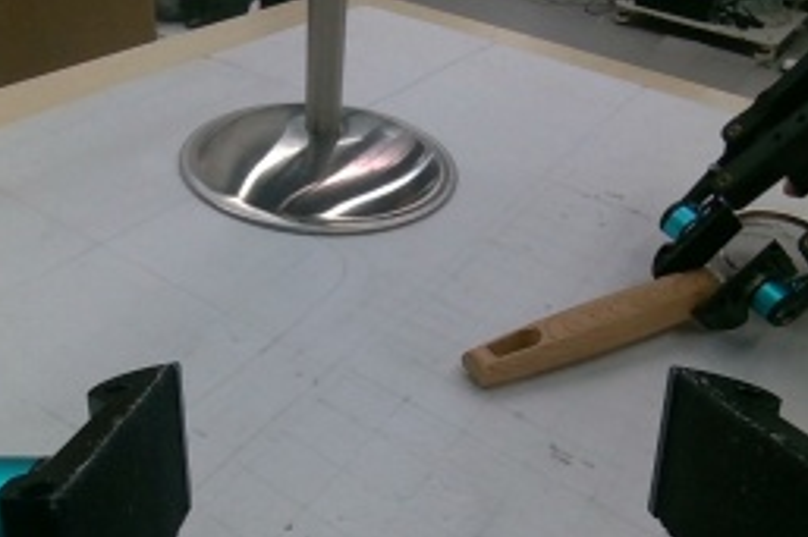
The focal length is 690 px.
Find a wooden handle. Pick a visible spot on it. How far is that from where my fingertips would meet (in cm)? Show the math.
Where the fingertips would meet: pixel (413, 419), depth ≈ 11.4 cm
Wooden handle: pixel (617, 318), depth ≈ 26.8 cm
Ahead = object depth − fingertip depth = 26.8 − 11.4 = 15.4 cm
Right of the fingertips ≈ 9.4 cm
Down from the fingertips ≈ -2.9 cm
Distance = √(ahead² + right² + down²) = √(15.4² + 9.4² + (-2.9)²) = 18.3 cm
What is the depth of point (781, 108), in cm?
28.1
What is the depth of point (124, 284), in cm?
28.2
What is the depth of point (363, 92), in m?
0.454
